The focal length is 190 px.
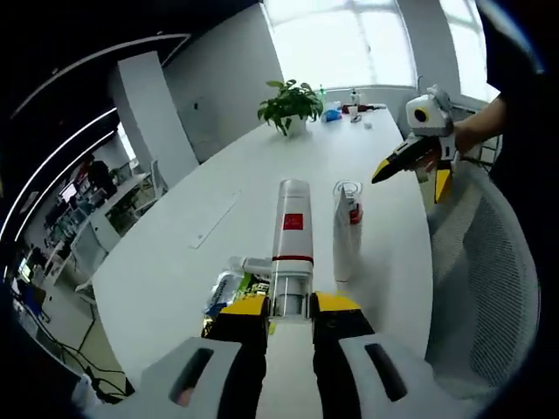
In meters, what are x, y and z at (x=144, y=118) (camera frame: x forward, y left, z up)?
(1.902, 2.037, 1.342)

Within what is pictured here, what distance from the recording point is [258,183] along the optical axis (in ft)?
2.226

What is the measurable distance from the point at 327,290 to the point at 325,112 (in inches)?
48.77

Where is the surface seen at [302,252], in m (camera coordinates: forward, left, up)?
(0.117, -0.013, -0.028)

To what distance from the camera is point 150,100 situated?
1890 mm

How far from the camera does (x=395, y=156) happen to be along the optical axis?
10.57 inches

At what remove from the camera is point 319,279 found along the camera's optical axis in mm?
324

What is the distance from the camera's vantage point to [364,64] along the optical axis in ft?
5.249

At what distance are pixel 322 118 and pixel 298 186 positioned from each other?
1237mm

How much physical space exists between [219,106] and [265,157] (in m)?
2.568

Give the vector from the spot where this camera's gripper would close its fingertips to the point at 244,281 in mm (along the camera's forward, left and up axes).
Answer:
(229, 75, -97)

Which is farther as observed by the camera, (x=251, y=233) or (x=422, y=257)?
(x=251, y=233)

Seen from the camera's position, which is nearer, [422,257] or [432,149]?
[432,149]

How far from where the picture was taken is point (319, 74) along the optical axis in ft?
6.363

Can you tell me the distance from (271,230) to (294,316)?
373 millimetres

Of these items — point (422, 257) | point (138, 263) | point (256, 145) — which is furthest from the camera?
point (256, 145)

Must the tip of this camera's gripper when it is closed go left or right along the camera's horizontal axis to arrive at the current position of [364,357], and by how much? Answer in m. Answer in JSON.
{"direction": "right", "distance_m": 0.032}

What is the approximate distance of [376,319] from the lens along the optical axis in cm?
23.2

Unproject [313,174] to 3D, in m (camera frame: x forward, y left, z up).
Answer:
(0.629, -0.105, 0.122)

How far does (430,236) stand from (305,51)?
2591 millimetres

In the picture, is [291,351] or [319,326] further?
[291,351]

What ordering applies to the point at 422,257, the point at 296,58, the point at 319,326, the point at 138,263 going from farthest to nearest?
the point at 296,58 > the point at 138,263 > the point at 422,257 > the point at 319,326

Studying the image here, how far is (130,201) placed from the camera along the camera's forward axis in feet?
7.796

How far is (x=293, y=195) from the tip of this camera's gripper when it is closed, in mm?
67

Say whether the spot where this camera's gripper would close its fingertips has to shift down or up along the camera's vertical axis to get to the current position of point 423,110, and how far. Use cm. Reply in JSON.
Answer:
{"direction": "up", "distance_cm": 20.4}

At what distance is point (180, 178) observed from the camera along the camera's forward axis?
269.4 centimetres

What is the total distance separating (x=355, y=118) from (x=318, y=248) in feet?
3.469
